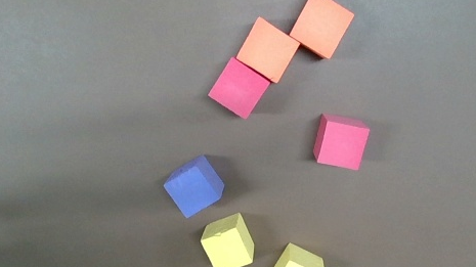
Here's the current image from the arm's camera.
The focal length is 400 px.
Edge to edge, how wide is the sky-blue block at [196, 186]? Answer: around 7.3 cm
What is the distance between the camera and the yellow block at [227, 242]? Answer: around 58.8 cm
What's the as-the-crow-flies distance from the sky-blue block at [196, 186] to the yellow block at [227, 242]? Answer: around 9.8 cm
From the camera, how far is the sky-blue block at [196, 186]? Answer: around 55.8 cm
